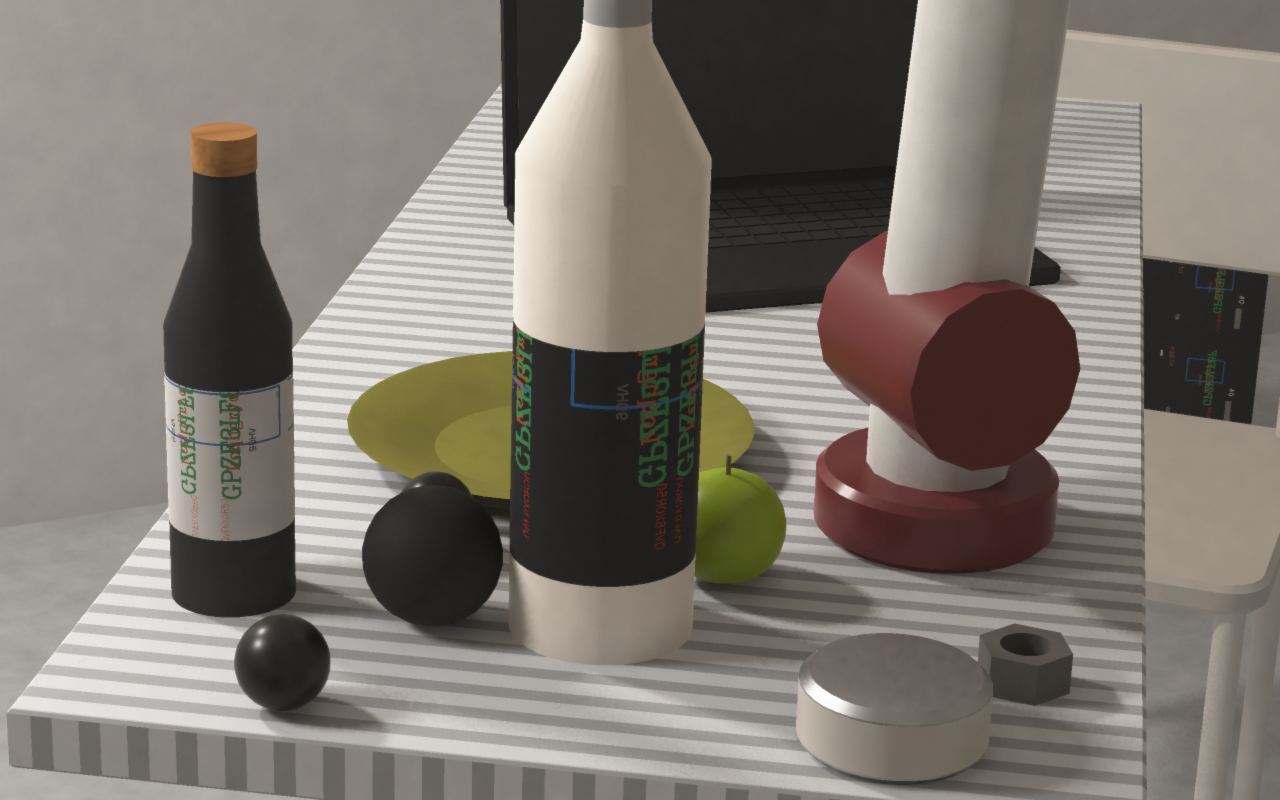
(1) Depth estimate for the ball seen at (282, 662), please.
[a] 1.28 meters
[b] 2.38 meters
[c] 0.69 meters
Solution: [a]
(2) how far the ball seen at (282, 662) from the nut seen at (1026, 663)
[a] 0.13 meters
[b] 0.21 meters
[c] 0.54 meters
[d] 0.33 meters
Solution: [d]
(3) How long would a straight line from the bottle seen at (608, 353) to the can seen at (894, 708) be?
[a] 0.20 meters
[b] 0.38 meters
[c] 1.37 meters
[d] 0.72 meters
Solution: [a]
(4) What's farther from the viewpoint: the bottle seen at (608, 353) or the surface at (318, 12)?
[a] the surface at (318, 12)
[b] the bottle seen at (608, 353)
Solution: [a]
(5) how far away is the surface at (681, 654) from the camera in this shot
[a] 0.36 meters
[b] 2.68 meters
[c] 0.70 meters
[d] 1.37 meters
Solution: [d]
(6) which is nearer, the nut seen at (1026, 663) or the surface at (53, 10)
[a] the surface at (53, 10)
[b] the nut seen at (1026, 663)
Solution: [b]
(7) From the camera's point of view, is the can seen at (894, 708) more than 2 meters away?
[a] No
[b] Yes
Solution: [a]
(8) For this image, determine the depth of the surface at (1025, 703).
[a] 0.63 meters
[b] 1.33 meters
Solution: [b]
